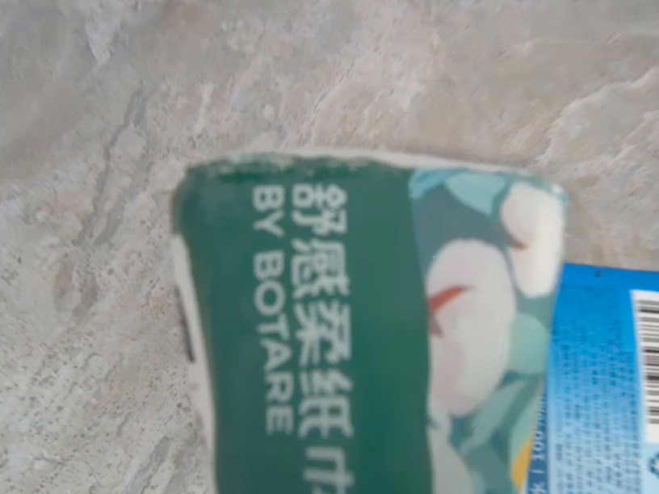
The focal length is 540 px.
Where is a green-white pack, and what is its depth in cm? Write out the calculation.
Location: (365, 270)
Opposite edges: (208, 435), (532, 432)
Size in pixels = √((532 − 208)² + (435 − 432)²) = 324 px
Actual size ≈ 3.9 cm
Depth = focal length × actual size / size in pixels = 540 × 3.9 / 324 = 6.5 cm
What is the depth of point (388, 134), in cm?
25.9
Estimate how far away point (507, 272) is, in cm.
6.8
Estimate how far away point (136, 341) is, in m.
0.224
